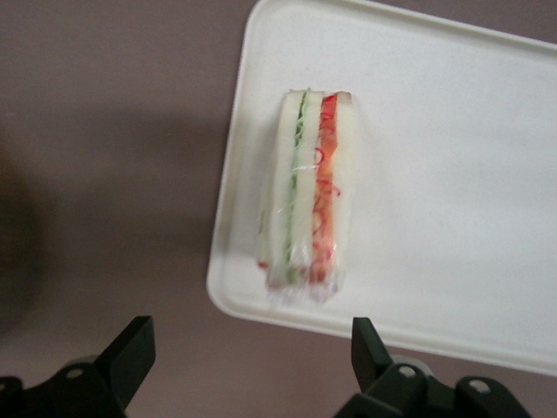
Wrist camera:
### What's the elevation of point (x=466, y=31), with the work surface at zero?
0.0 centimetres.

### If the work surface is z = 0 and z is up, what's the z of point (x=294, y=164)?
6.4 centimetres.

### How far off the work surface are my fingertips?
13.6 centimetres.

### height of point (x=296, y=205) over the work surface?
8.1 centimetres.

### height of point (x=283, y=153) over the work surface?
5.6 centimetres.

